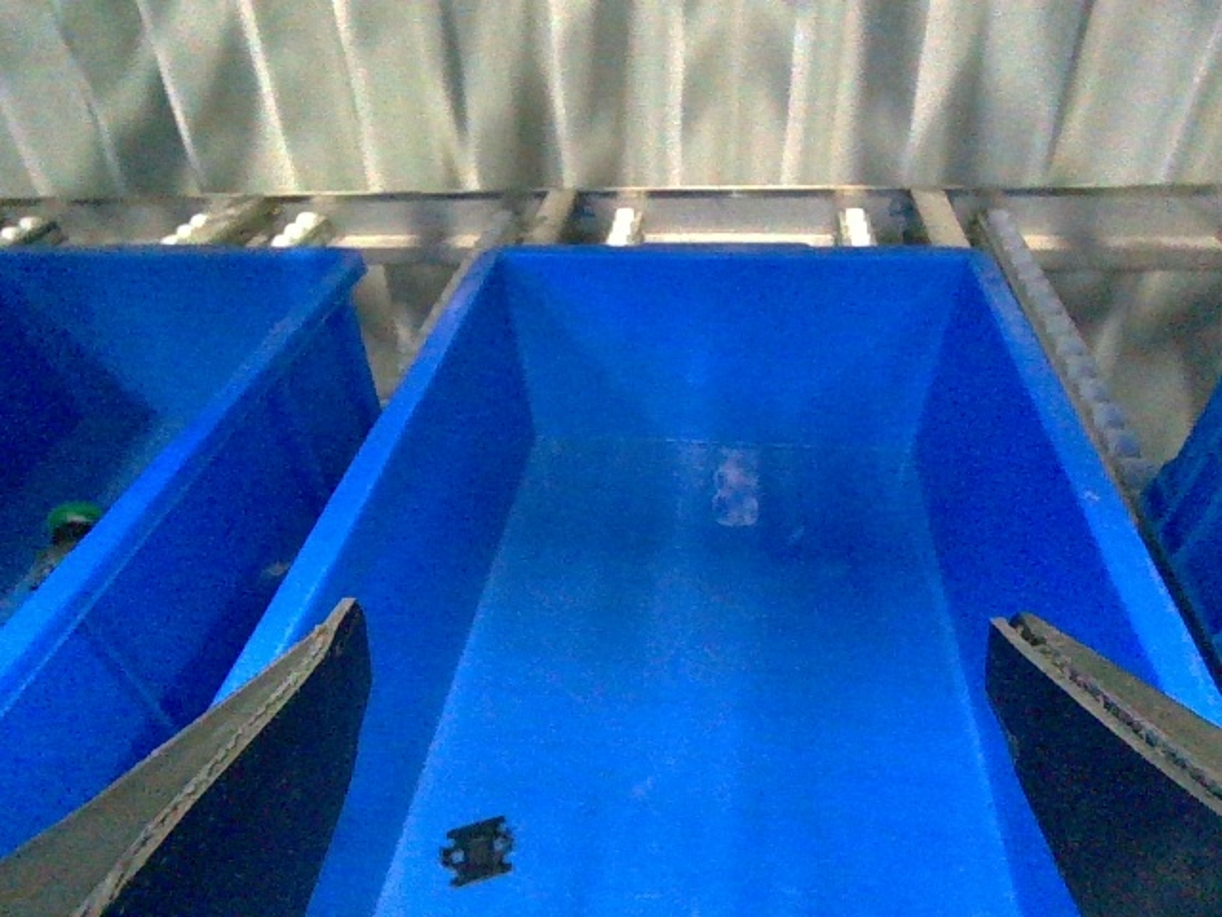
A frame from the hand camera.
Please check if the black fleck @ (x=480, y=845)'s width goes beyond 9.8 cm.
No
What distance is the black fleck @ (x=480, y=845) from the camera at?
About 39.4 cm
